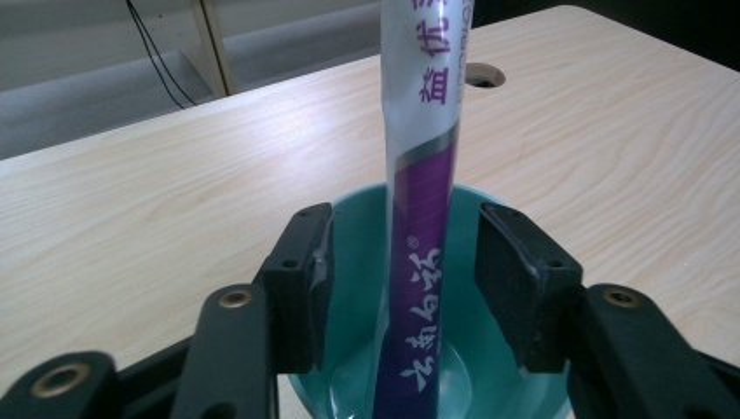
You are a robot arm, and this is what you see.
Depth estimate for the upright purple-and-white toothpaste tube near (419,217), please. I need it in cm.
About 9.3 cm
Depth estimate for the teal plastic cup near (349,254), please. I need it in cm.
About 14.5 cm
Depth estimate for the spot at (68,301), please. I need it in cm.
About 20.9 cm
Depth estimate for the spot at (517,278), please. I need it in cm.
About 7.9 cm
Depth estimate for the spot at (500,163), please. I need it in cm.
About 29.5 cm
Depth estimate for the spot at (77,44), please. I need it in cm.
About 102.5 cm
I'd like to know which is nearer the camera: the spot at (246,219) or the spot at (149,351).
The spot at (149,351)
